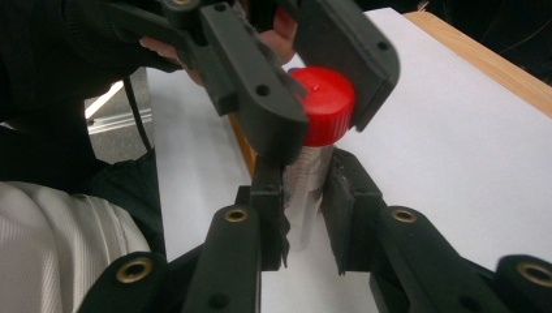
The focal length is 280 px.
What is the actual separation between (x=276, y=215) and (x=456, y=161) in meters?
0.33

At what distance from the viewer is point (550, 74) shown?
4.353 feet

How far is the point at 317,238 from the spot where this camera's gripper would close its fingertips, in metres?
0.18

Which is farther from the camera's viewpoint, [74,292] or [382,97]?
[74,292]

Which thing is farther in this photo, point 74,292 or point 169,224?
point 169,224

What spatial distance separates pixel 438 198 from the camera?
11.81 inches

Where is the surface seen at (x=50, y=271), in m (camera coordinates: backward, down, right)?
(-0.230, 0.095, -0.185)

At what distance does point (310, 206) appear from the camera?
9.5 centimetres

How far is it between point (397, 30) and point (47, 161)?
0.59 m

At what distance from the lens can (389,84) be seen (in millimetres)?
68

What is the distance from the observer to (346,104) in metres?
0.07

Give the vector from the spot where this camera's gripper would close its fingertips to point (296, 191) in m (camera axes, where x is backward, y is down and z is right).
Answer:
(0.024, 0.004, -0.002)

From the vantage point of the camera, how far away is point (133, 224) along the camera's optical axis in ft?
1.09

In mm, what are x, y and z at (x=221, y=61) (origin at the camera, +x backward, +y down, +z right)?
(-72, -24, -14)

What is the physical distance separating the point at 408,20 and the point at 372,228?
1.997ft

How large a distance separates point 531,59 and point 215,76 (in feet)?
5.74

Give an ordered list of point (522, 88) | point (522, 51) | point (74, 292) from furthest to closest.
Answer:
1. point (522, 51)
2. point (522, 88)
3. point (74, 292)

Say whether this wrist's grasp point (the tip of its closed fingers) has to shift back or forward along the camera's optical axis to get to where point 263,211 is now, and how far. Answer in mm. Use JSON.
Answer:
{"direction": "back", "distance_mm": 38}

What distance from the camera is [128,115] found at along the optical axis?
138.3 centimetres

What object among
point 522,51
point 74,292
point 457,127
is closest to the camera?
point 74,292

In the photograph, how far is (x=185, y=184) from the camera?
32.2 centimetres

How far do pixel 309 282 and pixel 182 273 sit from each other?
0.695 ft

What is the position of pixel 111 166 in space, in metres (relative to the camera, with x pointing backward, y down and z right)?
(-0.392, 0.014, -0.228)

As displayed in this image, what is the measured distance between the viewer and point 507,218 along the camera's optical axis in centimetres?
28.3

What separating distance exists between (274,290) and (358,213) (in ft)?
0.67

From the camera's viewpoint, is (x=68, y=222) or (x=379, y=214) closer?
(x=379, y=214)

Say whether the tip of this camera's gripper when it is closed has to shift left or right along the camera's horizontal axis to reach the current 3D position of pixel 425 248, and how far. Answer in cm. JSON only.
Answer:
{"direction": "right", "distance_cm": 2.2}
